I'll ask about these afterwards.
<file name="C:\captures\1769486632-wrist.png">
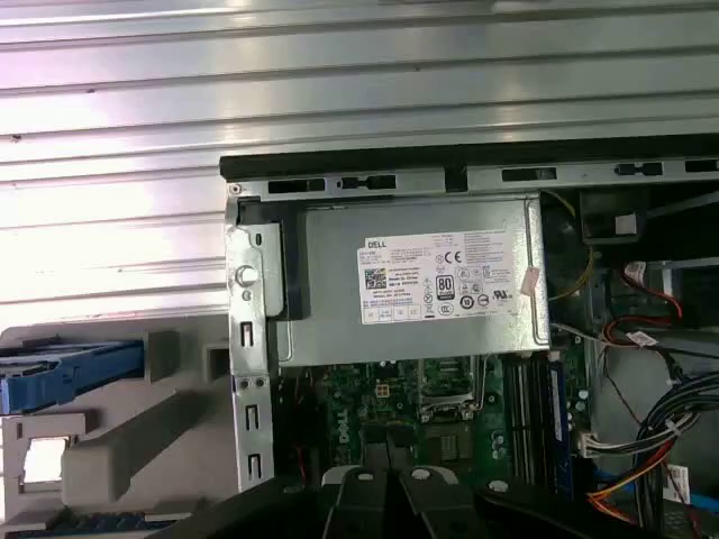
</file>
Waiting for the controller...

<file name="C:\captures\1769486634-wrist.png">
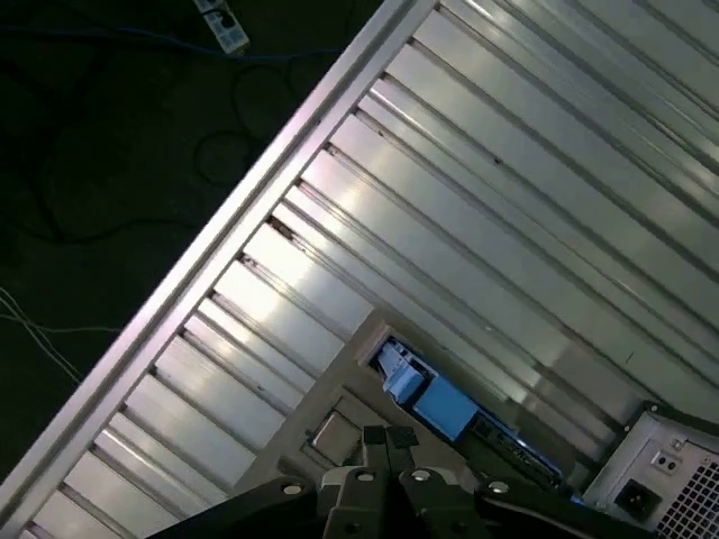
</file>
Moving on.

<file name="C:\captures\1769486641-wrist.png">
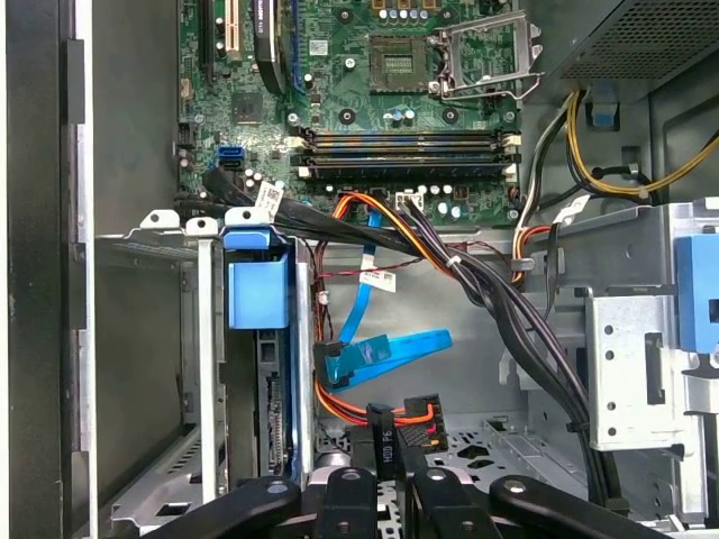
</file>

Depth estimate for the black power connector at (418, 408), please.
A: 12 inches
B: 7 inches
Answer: B
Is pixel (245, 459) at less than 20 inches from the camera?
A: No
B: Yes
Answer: B
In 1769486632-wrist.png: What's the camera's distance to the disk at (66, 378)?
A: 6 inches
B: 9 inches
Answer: B
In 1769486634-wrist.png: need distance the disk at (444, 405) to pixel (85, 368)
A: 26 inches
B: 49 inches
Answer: B
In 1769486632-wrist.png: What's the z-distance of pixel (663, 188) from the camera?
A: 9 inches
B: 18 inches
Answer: A
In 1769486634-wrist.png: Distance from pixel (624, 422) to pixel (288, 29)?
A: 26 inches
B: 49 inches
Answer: B
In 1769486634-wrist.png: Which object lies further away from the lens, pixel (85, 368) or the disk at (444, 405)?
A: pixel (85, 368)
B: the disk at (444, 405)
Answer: A
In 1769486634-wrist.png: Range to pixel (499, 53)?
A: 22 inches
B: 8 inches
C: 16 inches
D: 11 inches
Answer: C
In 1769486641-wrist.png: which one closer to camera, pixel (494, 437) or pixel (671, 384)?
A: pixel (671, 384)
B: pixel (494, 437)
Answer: A
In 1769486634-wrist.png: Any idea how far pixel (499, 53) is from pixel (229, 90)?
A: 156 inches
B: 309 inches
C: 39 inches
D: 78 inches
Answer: C
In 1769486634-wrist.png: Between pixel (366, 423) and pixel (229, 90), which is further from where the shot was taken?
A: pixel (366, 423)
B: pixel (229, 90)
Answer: B
